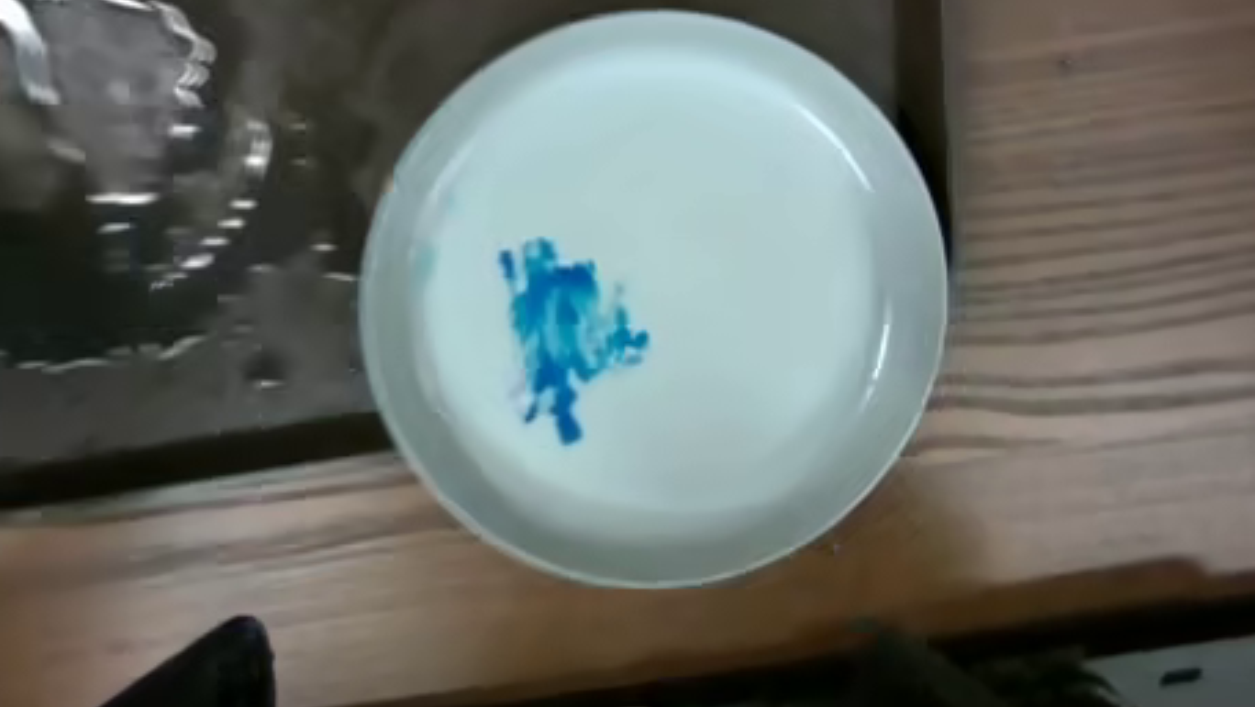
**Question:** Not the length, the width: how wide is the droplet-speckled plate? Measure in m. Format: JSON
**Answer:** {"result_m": 0.192}

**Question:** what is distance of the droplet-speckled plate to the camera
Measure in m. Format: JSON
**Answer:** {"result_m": 0.305}

